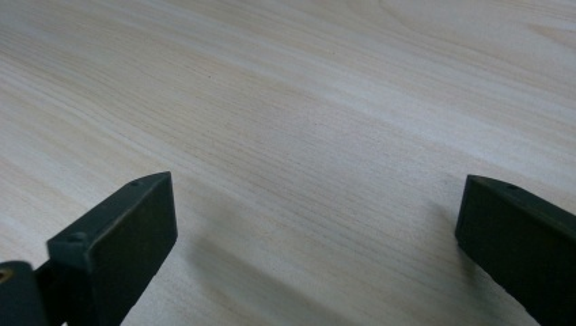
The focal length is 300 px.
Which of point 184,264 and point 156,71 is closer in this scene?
point 184,264

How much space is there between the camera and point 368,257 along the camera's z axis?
0.120m

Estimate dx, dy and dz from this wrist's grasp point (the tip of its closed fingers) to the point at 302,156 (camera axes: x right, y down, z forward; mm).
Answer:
(-2, -9, 27)

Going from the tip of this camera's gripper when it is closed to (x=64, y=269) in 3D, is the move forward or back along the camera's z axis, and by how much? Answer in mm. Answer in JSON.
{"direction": "back", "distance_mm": 58}

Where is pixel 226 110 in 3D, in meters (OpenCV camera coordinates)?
(-0.032, -0.027, 0.153)

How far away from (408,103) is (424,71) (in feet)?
0.074

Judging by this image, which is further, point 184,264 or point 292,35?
point 292,35

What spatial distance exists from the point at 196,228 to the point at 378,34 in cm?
13.9

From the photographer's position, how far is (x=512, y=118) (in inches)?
5.45

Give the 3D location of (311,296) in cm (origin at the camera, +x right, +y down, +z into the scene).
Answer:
(0.9, 5.2, 11.4)

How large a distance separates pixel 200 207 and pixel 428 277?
98 mm

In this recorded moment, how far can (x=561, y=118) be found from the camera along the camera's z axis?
0.136 metres

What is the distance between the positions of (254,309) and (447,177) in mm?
99

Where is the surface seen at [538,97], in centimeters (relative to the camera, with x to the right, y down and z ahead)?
(12.1, -3.2, 14.2)

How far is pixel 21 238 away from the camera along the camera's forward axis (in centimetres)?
13.3

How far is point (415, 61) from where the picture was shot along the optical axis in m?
0.155

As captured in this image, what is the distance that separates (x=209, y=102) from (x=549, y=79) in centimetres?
17.0

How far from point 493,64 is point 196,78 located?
15.7 centimetres

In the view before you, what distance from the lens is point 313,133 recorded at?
5.65 inches

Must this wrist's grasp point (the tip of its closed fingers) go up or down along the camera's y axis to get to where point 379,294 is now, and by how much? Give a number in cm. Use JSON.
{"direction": "down", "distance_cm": 4.4}

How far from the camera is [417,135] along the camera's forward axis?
0.139 metres

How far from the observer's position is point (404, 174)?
5.20 inches

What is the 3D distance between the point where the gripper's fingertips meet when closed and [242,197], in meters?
0.037

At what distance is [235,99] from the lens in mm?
155
